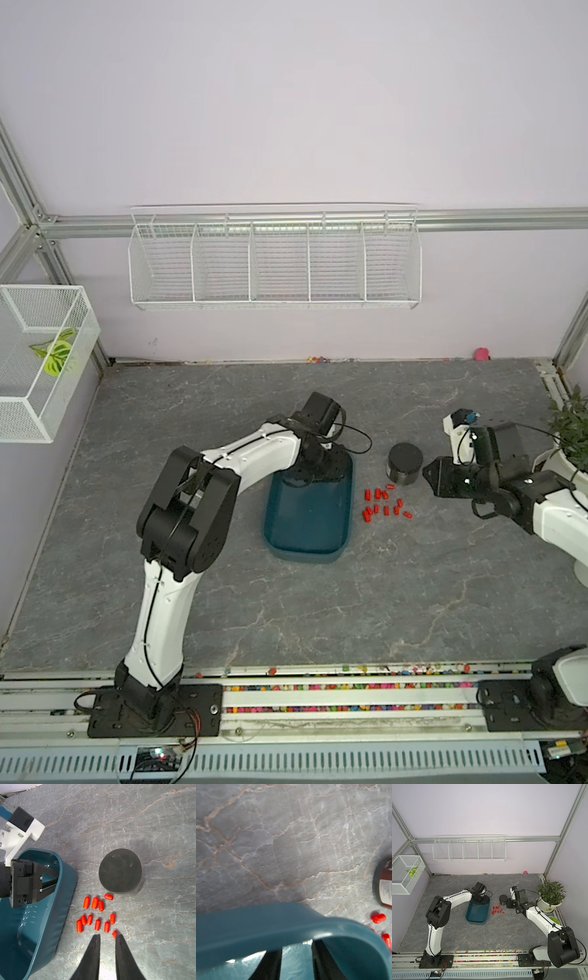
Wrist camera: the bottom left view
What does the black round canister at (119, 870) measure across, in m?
Approximately 0.069 m.
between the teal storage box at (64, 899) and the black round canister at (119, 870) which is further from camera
The teal storage box, I'd say.
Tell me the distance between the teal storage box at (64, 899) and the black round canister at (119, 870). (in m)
That's roughly 0.133 m.
